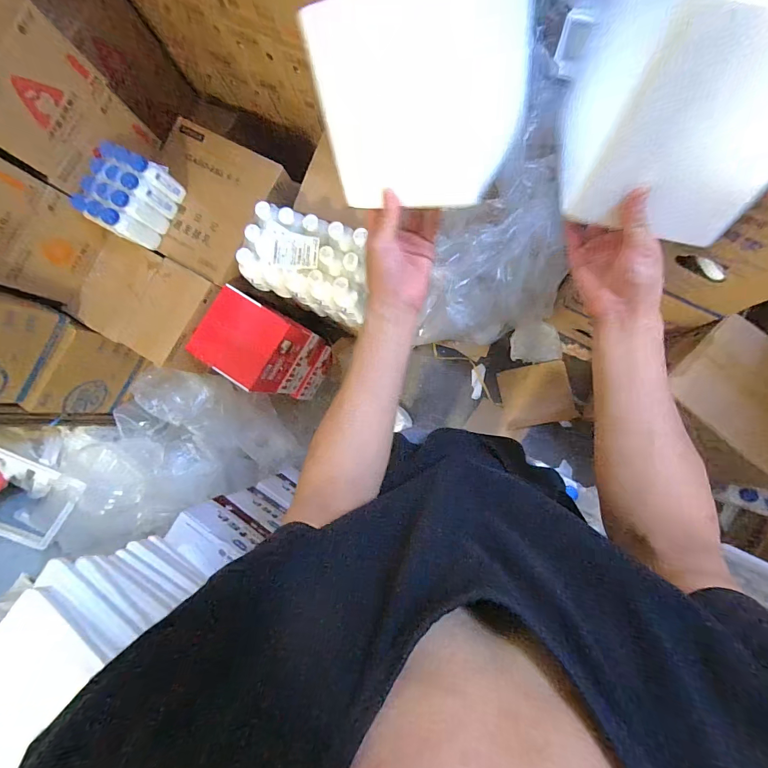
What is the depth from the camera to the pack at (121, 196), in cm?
98.8
